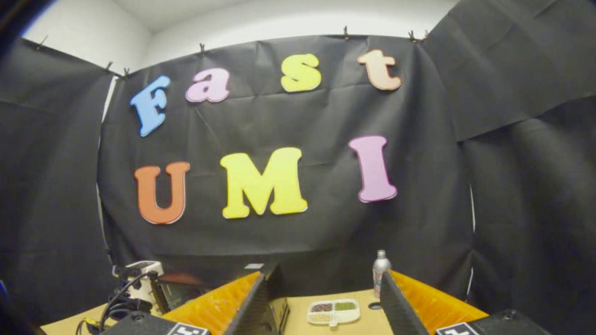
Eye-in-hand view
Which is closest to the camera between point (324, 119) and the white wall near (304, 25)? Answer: point (324, 119)
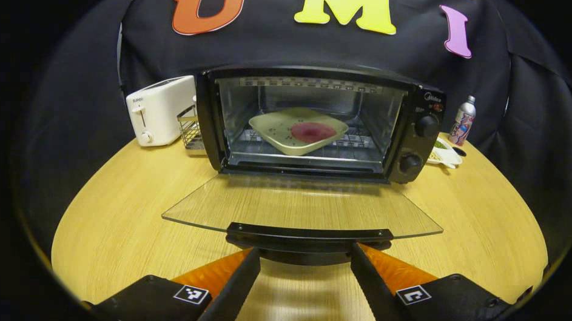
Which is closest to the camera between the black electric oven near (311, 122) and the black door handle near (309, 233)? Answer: black door handle
